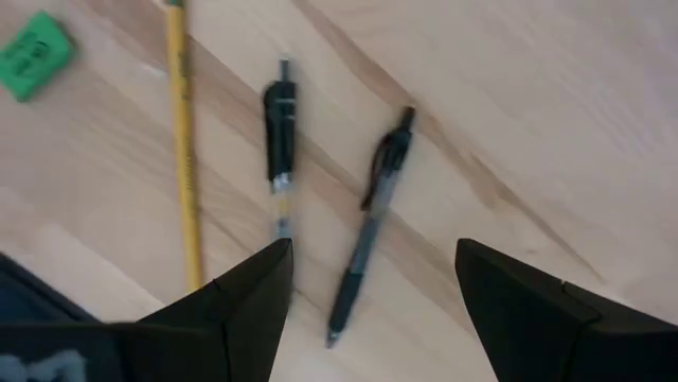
**If I add a logo on one half, which half makes it overlap the green eraser, left or right?**
left

**If the arm jogs its gripper a bit to the right in the camera image, does that move it away from or toward the green eraser?**
away from

